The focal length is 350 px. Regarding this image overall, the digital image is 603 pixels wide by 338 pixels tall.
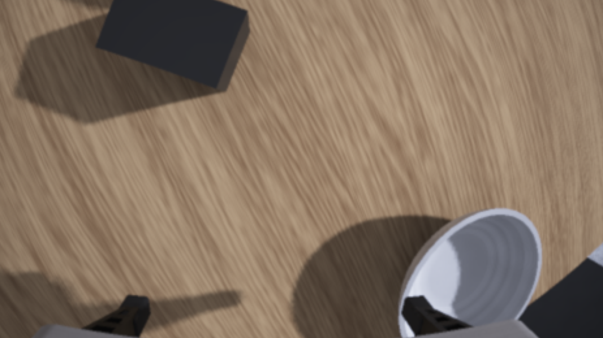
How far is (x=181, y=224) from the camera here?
16.4 centimetres

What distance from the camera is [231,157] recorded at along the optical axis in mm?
161

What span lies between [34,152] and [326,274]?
0.564 feet

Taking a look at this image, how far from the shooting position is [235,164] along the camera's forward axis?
162 millimetres

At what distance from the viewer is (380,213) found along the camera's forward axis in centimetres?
17.6

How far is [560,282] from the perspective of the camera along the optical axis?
47.3cm

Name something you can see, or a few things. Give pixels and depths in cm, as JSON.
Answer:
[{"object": "bowl", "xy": [477, 268], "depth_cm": 18.8}, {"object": "block", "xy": [176, 31], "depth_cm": 11.0}]

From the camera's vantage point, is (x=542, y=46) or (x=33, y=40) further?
(x=542, y=46)

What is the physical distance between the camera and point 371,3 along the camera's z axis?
6.08 inches

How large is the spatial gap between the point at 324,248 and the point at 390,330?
2.92 inches

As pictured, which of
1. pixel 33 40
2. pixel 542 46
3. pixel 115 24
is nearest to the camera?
pixel 115 24

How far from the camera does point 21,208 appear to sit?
0.493 ft

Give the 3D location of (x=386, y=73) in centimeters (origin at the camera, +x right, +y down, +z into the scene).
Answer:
(4.2, -4.6, 16.2)

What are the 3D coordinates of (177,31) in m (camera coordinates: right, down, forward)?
(-0.042, -0.049, 0.110)

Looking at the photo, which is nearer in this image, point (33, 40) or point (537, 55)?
point (33, 40)

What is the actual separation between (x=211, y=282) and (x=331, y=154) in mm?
91

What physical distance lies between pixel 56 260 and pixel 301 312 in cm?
14.5

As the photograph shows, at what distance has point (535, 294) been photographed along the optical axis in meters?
0.207
